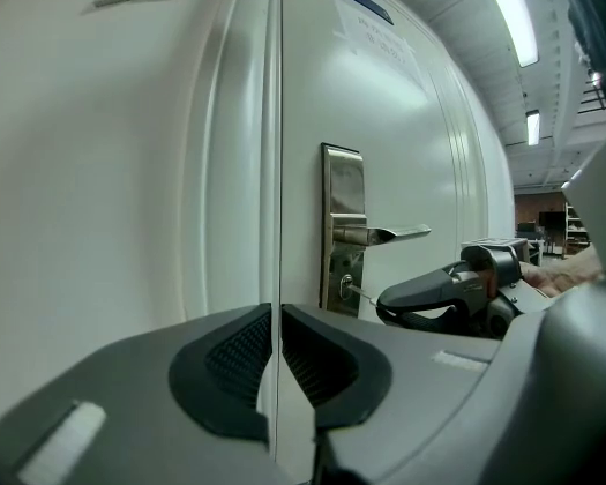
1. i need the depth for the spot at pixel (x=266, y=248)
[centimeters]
Maybe 20.3 cm.
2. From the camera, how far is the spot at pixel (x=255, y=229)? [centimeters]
19.2 cm, roughly.
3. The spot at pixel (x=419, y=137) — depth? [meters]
Depth: 0.340 m.
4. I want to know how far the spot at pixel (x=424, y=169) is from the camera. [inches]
13.8 in.
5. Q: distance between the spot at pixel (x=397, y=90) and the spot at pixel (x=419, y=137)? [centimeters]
It's about 12.3 cm.
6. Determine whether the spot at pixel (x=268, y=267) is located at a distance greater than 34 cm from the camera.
no
